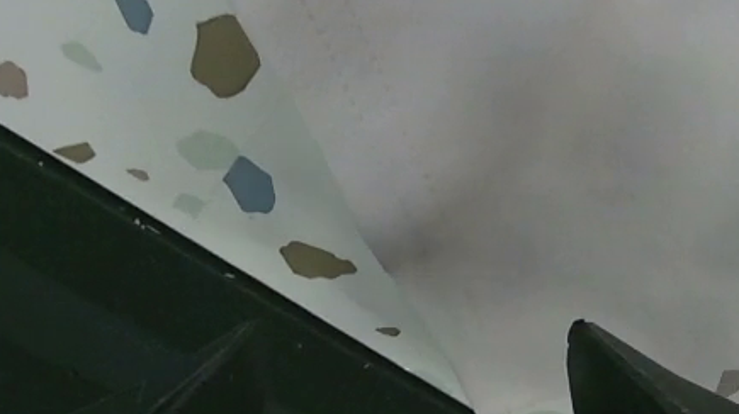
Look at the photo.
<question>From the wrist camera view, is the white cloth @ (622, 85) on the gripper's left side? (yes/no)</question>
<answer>no</answer>
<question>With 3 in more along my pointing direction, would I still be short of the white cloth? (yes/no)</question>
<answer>no</answer>
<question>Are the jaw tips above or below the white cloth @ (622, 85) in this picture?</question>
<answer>below</answer>
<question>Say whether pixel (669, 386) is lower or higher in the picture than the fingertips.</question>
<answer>lower</answer>
